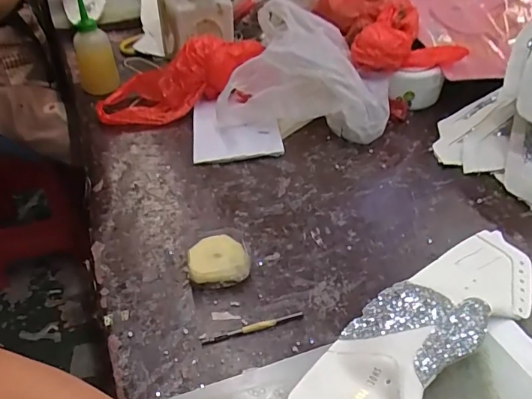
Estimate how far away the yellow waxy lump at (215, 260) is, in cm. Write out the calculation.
Opposite edges: (187, 261), (249, 261)
Actual size: about 6.6 cm
Size in the image = 249 - 187 = 62 px
Focal length: about 460 px
Distance from the camera = focal length * actual size / size in the image = 460 * 6.6 / 62 = 49.0 cm
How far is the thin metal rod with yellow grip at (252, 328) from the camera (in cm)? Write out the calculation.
Opposite edges: (200, 342), (303, 315)
Actual size: about 10.0 cm
Size in the image = sqrt((303 - 200)^2 + (342 - 315)^2) = 106 px
Distance from the camera = focal length * actual size / size in the image = 460 * 10.0 / 106 = 43.4 cm
